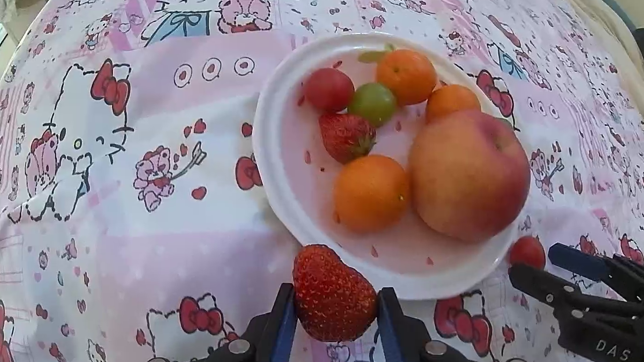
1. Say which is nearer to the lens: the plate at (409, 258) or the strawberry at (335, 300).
strawberry
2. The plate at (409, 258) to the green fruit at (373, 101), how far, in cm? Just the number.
10.3
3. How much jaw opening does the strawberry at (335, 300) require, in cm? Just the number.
3.1
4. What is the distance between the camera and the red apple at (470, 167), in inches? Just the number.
5.0
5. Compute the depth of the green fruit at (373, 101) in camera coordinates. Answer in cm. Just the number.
17.1
